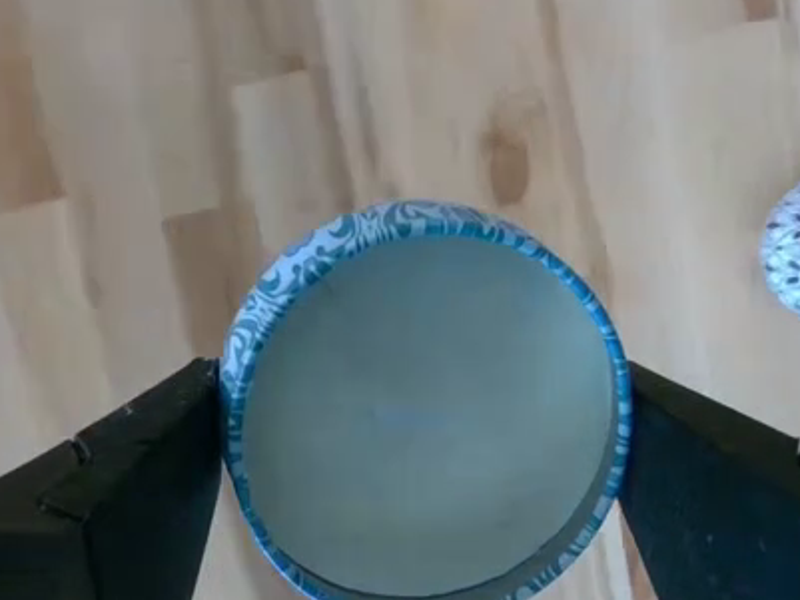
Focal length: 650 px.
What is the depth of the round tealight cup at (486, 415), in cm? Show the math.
True size ≈ 5.9 cm
Endpoints: (224, 415), (631, 415)
Size in the image = 631 - 224 = 407 px
Depth = focal length × true size / size in the image = 650 × 5.9 / 407 = 9.4 cm
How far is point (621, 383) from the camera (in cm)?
9.5
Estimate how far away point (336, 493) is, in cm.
9.9
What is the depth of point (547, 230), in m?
0.27
